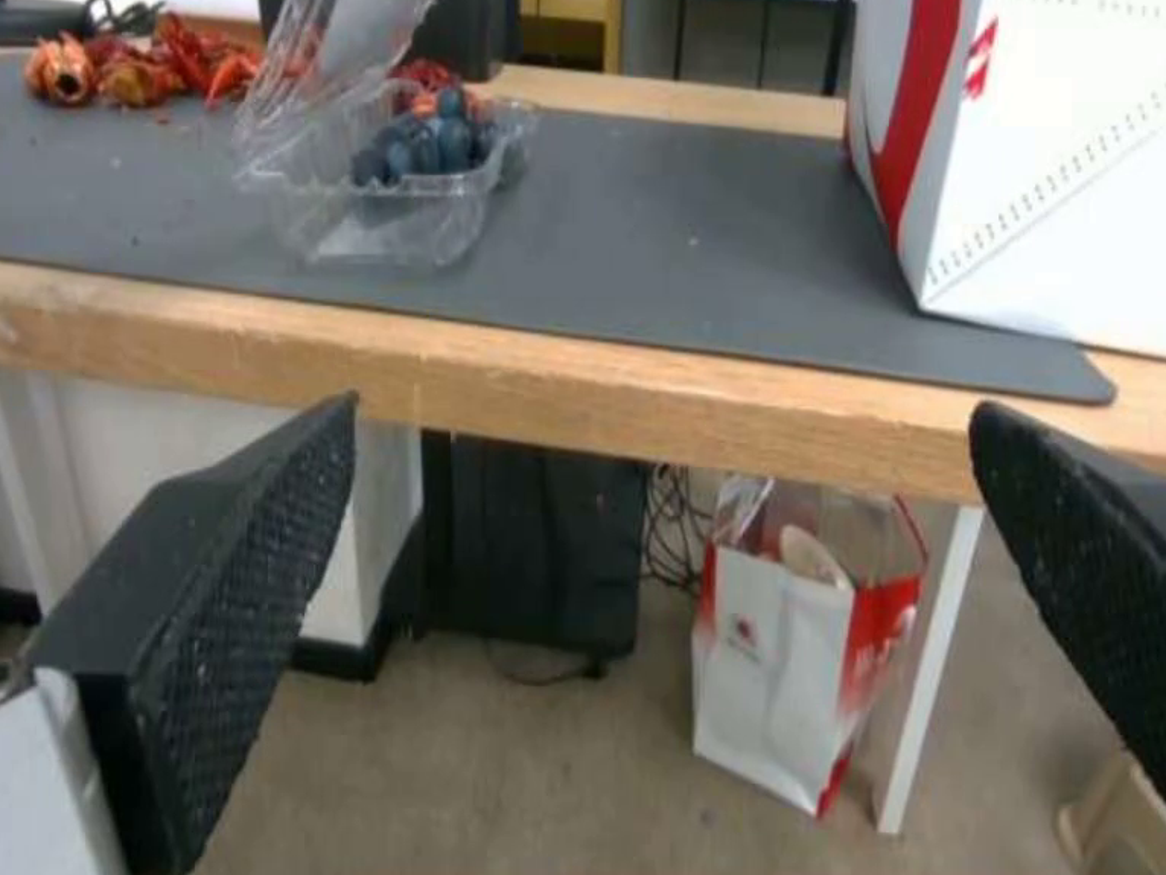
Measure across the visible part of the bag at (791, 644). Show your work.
Actual size: about 27.8 cm
Endpoints: (694, 627), (890, 662)
Size in pixels = sqrt((890 - 694)^2 + (662 - 627)^2) = 199 px
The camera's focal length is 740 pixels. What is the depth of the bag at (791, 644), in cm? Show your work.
Distance from the camera = focal length * actual size / size in pixels = 740 * 27.8 / 199 = 103.4 cm
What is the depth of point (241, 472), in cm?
9.1
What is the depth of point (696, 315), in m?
0.32
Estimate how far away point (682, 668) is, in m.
1.28
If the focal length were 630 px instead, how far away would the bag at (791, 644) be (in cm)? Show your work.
Distance from the camera = focal length * actual size / size in pixels = 630 * 27.8 / 199 = 88.0 cm
